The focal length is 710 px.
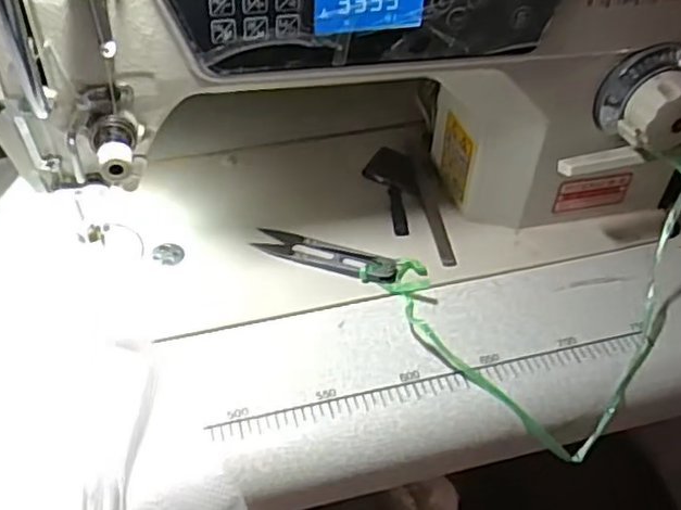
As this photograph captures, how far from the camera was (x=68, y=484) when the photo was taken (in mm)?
333

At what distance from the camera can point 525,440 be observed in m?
0.40

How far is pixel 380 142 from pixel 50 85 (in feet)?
0.91

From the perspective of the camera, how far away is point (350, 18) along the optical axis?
0.35 meters

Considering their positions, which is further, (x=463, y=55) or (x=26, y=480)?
(x=463, y=55)

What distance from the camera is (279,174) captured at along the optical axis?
1.740 feet

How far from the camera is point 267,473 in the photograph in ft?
1.20

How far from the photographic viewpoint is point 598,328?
1.396ft

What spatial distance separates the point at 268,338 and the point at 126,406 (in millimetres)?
91

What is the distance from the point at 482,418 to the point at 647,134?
18.8 cm

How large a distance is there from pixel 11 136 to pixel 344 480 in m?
0.25

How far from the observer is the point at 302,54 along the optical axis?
357 mm

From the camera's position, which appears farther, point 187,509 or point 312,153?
point 312,153

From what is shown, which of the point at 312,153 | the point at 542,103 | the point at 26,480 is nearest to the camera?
the point at 26,480

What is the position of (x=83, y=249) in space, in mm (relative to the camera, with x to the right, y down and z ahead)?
(-167, -4, 455)

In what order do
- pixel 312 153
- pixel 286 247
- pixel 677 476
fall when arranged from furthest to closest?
pixel 677 476, pixel 312 153, pixel 286 247

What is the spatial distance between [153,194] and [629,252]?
0.33m

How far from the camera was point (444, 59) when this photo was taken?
14.81 inches

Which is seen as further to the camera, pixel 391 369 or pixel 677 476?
pixel 677 476

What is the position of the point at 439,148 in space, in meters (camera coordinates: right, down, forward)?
(0.072, -0.078, 0.515)

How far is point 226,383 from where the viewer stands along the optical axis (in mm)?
392

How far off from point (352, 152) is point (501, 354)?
21.1cm

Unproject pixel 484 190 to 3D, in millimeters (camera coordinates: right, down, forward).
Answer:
(96, -43, 473)
